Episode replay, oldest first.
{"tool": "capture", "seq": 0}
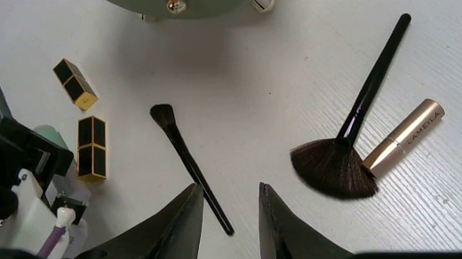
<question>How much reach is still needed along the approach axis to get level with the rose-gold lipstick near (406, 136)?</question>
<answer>roughly 11.4 centimetres</answer>
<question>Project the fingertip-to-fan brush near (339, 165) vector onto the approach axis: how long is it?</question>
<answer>roughly 10.5 centimetres</answer>
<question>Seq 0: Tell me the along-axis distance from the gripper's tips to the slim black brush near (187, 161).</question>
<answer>roughly 14.4 centimetres</answer>
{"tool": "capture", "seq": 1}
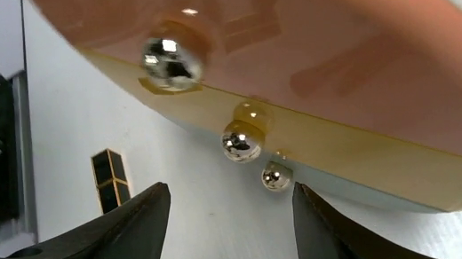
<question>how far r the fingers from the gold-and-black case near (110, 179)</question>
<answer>roughly 23.7 centimetres</answer>
